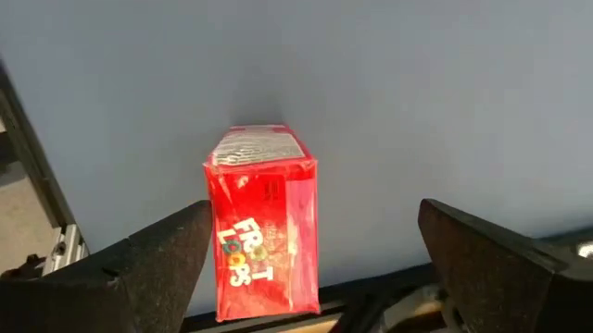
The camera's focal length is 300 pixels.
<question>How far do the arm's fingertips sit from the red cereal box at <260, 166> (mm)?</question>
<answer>29</answer>
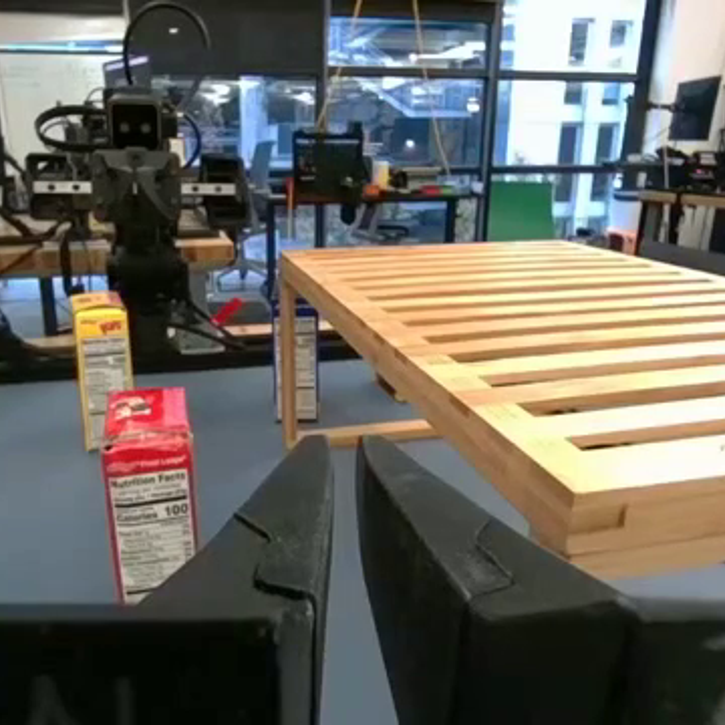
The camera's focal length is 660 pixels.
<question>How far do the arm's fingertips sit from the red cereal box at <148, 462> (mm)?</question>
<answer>212</answer>
